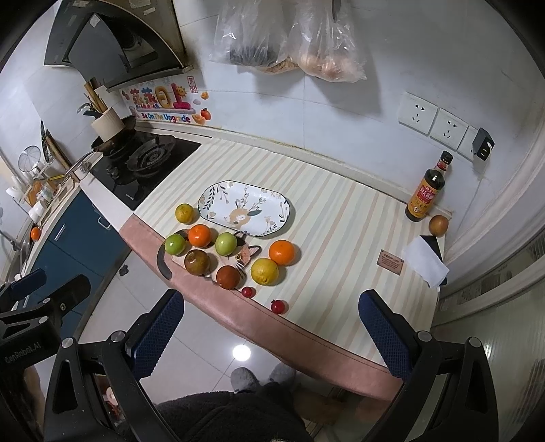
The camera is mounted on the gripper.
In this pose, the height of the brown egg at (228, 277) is 4.8 cm.
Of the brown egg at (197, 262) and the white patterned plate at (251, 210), the white patterned plate is less tall.
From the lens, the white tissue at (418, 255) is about 47.9 cm away.
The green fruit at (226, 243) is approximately 5.9 cm in width.
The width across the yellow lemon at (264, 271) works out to 6.1 cm.
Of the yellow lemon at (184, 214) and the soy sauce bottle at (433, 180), the yellow lemon is less tall.
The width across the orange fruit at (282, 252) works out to 6.1 cm.
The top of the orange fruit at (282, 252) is 4.8 cm above the countertop.
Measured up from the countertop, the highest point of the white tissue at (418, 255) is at 2.0 cm.
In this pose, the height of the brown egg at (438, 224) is 6.2 cm.
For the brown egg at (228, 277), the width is 5.5 cm.
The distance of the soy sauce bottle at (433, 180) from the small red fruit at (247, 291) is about 54.5 cm.
